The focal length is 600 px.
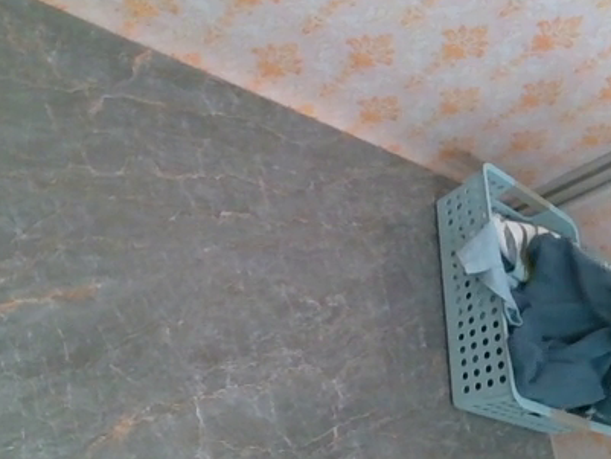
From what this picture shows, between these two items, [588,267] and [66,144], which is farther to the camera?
[588,267]

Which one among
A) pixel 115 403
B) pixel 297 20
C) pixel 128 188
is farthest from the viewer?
pixel 297 20

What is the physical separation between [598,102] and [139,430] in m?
0.635

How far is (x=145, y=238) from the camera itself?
478mm

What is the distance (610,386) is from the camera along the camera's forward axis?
613 mm

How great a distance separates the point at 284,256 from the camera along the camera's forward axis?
564mm

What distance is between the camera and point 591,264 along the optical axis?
0.689 metres

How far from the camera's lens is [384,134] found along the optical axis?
737 millimetres

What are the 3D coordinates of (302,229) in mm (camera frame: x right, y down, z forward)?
(-3, 1, 597)

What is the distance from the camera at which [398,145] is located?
2.473 feet

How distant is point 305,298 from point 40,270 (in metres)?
0.238

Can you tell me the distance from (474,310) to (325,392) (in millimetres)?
211

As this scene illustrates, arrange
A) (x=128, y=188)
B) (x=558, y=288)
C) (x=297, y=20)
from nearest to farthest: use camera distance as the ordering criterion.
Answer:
1. (x=128, y=188)
2. (x=297, y=20)
3. (x=558, y=288)

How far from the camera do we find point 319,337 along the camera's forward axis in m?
0.552

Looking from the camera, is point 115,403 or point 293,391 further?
point 293,391

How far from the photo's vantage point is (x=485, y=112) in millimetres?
722

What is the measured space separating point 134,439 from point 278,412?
0.128 meters

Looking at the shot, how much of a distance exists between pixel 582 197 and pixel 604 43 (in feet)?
0.926

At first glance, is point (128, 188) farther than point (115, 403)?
Yes

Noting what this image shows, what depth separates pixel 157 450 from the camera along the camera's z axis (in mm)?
413

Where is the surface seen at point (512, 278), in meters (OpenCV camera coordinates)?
(0.238, 0.056, 0.683)

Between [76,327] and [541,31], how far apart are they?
0.517 m

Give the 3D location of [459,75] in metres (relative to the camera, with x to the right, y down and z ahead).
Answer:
(0.167, -0.166, 0.662)
